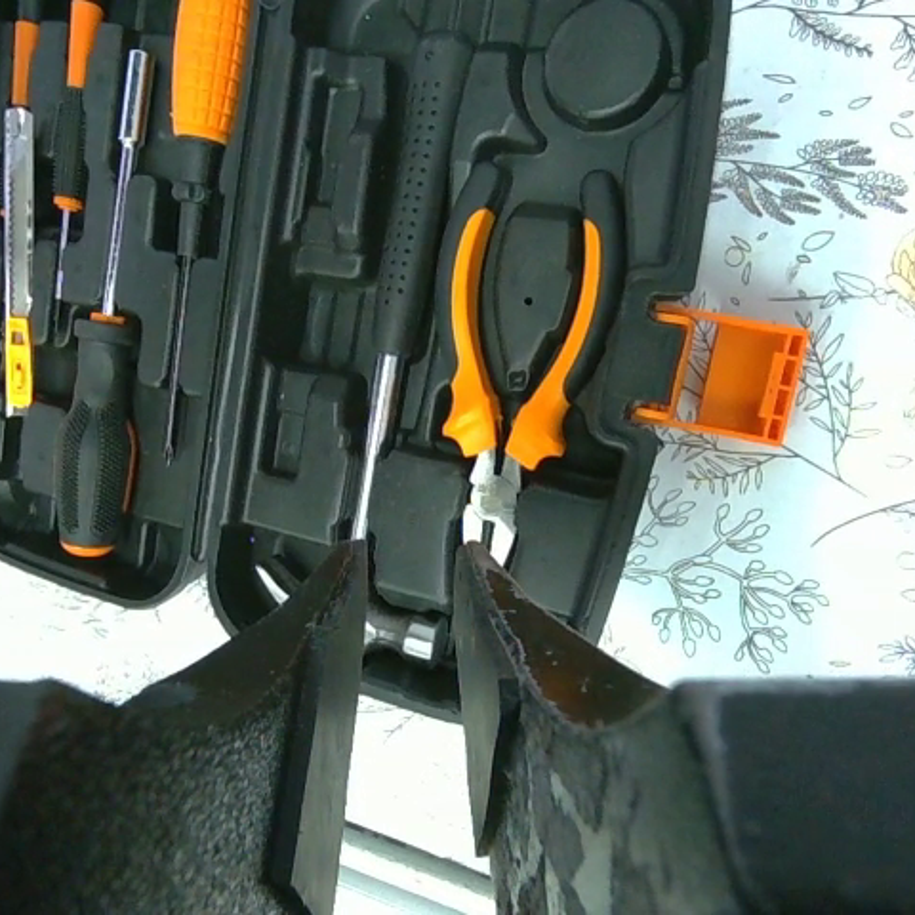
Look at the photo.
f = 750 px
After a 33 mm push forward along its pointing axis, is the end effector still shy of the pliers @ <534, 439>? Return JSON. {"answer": true}
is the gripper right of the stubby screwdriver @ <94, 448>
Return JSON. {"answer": true}
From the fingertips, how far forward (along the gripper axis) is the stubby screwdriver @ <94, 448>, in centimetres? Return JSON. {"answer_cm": 11.1}
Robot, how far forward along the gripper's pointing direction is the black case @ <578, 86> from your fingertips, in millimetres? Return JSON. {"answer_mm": 153}
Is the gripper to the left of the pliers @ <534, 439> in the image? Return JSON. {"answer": true}
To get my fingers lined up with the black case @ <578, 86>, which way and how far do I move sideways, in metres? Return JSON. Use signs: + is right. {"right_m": 0.051}
